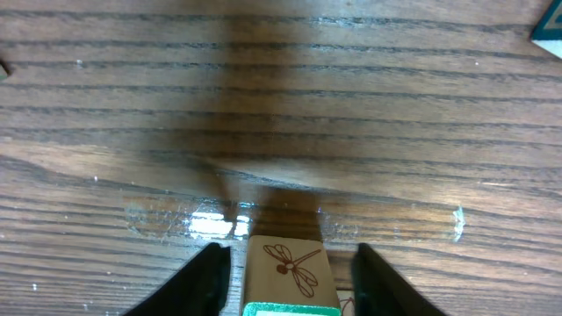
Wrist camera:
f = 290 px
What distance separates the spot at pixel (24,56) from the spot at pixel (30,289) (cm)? Approximately 9.2cm.
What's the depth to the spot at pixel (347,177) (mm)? Approximately 104mm.
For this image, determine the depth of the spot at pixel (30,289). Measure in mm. Approximately 114mm.
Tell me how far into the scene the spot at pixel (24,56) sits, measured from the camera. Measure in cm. Approximately 8.3cm.
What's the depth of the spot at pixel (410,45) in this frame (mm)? Approximately 89mm.
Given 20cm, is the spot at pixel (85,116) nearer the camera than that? Yes.
